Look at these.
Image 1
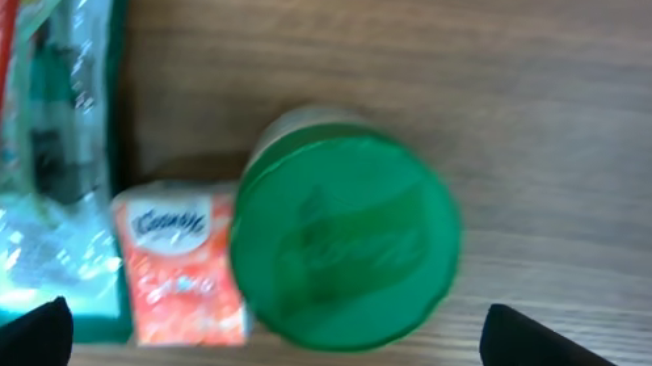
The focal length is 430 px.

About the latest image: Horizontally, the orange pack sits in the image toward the left.
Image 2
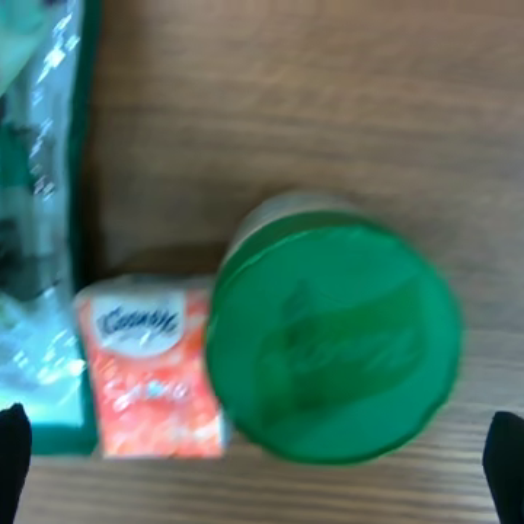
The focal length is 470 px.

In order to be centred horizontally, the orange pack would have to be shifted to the right.
